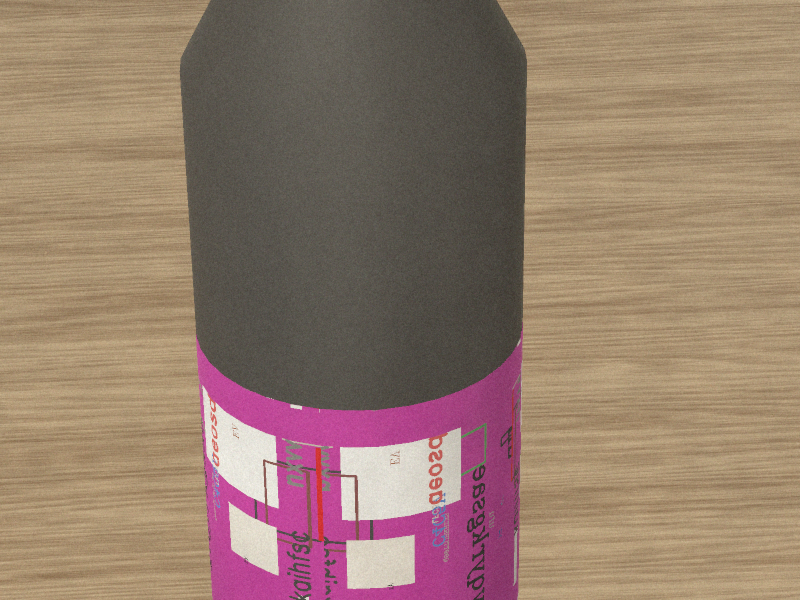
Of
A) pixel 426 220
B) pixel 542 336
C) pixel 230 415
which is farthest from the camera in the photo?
pixel 542 336

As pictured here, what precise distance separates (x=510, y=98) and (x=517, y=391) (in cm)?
9.2

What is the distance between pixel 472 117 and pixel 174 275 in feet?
6.961

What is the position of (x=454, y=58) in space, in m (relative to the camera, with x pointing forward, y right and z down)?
(0.589, 0.013, -0.058)

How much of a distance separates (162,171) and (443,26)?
234.1cm

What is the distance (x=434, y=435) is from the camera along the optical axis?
63.1 centimetres

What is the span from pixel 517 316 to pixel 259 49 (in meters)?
0.107

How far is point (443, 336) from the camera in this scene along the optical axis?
61.7cm

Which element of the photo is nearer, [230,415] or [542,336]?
[230,415]

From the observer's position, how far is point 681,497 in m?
2.324

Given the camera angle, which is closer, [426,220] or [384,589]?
[426,220]

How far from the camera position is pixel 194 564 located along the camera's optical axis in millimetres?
2241

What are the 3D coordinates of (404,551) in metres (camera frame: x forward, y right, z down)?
(0.646, 0.001, 0.066)

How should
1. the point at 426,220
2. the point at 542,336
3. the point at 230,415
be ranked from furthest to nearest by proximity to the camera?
1. the point at 542,336
2. the point at 230,415
3. the point at 426,220

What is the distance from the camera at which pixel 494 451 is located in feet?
2.133

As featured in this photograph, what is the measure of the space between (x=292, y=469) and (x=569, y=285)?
80.54 inches

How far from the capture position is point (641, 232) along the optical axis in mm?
2769

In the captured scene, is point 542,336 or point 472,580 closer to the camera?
point 472,580

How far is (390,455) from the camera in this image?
0.629 meters

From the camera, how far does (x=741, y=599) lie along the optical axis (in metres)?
2.188

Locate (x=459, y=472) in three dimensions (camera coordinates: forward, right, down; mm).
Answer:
(642, 16, 45)

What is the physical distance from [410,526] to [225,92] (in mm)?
128

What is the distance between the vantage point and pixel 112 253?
274.0cm
